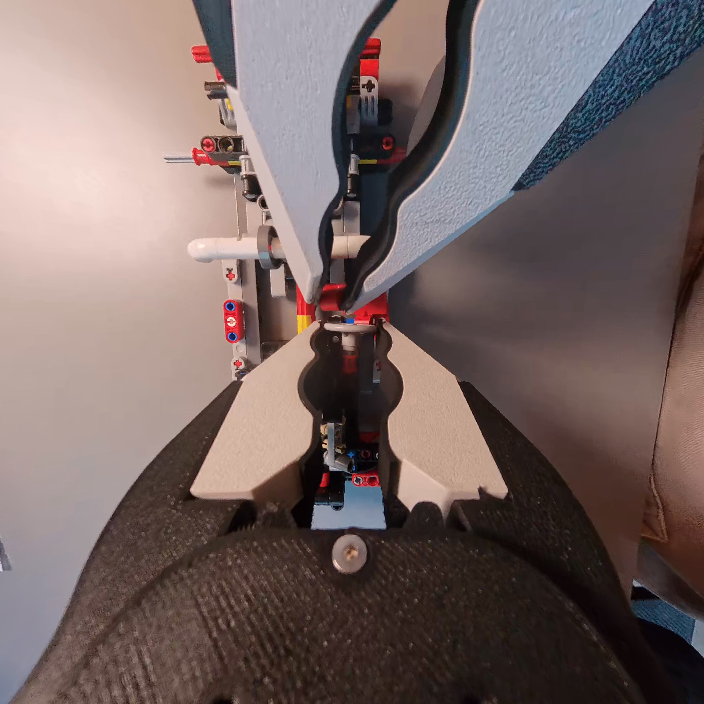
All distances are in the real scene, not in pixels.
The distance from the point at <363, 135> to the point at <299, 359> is 11.2 centimeters.
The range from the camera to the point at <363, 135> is 13.9 centimeters.
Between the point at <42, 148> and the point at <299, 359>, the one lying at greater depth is the point at <42, 148>.
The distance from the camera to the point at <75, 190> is 16.4 centimeters.
